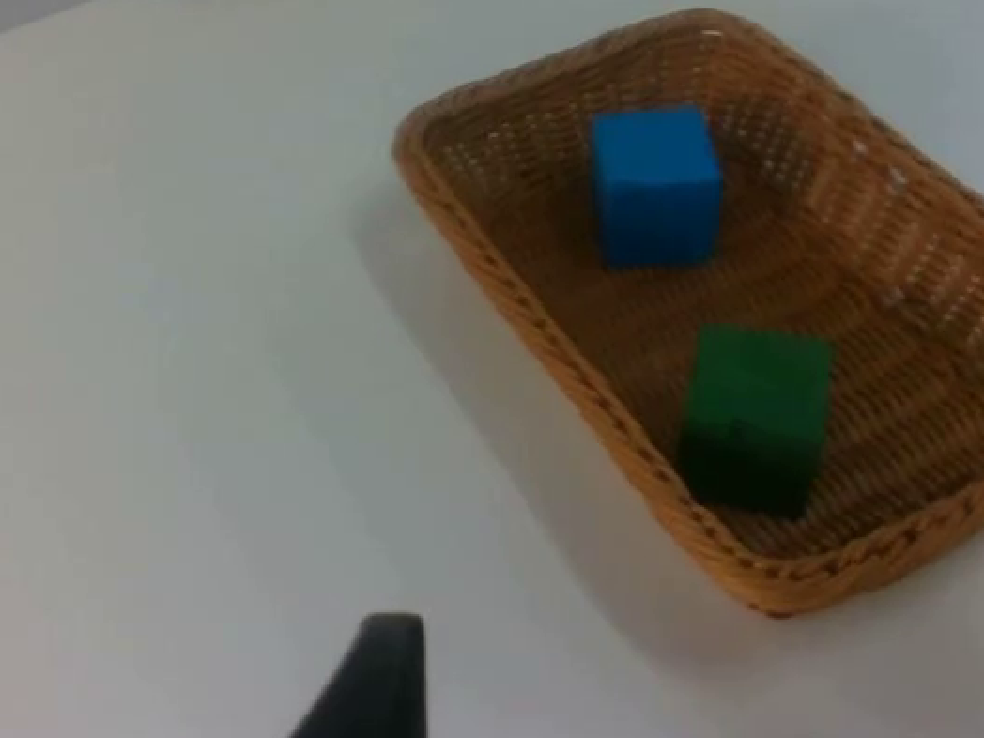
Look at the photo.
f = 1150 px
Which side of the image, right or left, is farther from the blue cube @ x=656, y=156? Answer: left
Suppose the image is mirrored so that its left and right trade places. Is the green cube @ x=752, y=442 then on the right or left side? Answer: left
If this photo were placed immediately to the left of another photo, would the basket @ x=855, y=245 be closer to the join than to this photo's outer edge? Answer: yes
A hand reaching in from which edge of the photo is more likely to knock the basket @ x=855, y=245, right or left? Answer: right
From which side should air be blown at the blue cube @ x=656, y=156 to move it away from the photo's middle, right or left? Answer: left
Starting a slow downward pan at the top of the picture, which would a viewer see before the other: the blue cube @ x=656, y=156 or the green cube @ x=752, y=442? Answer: the blue cube
